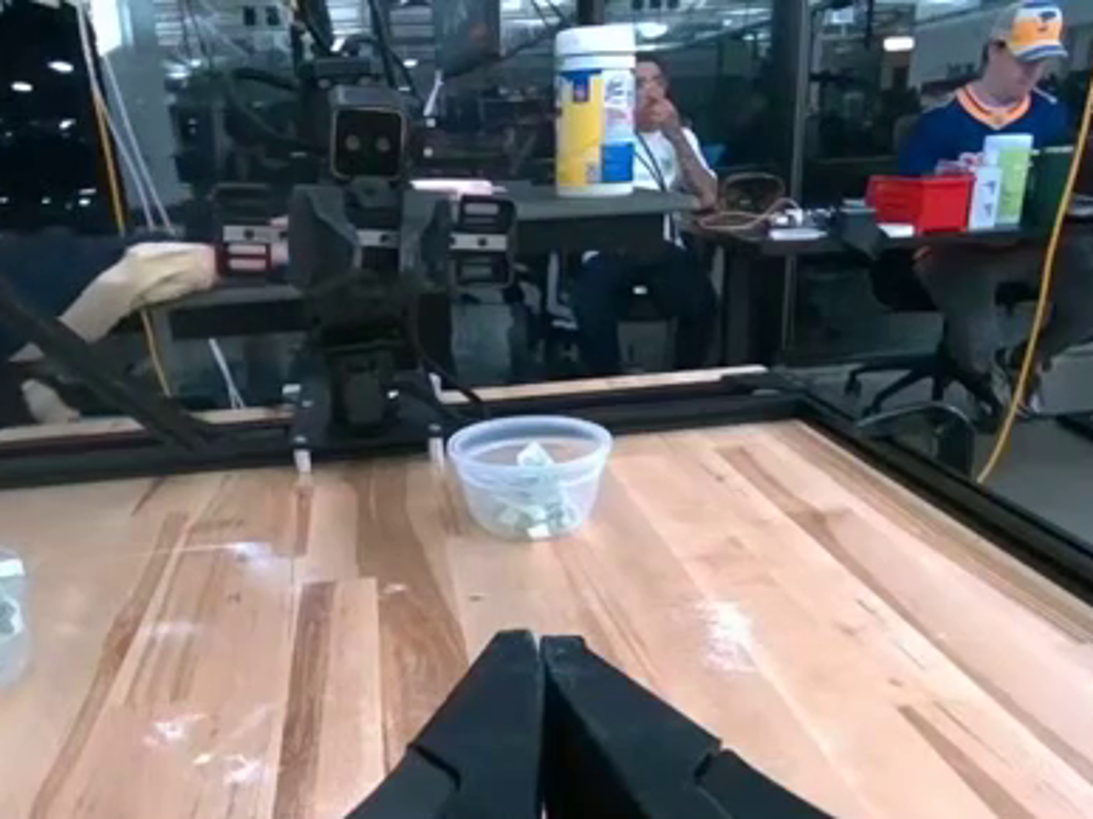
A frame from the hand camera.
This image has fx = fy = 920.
> How much is the width of the small round bin seen at (532, 498)? Answer in inches.
3.4 inches
